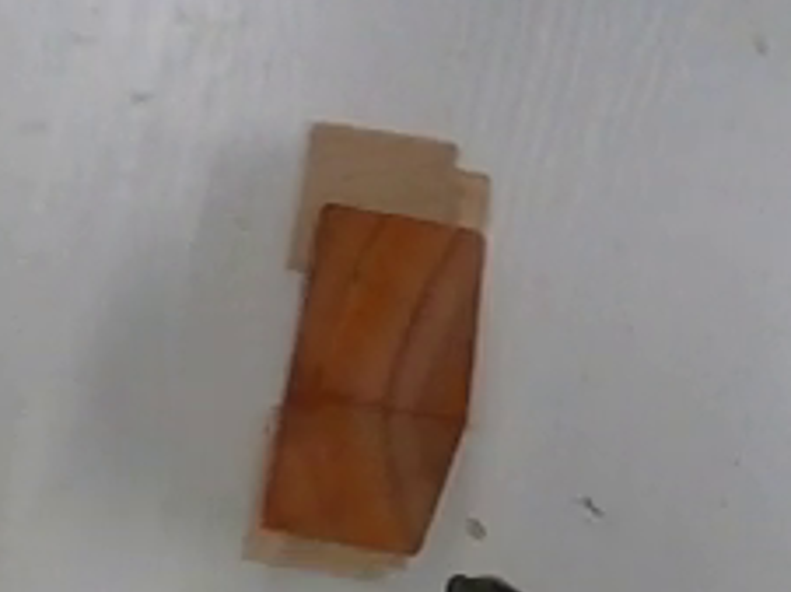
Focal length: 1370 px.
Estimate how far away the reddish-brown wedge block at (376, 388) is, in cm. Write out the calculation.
Real size ~ 5.9 cm
Edge pixels: (346, 544), (411, 217)
Size in the image = sqrt((411 - 346)**2 + (544 - 217)**2) = 333 px
Depth = focal length * real size / size in the image = 1370 * 5.9 / 333 = 24.3 cm
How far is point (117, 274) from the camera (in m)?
0.32
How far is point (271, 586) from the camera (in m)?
0.33
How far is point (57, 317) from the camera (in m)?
0.33
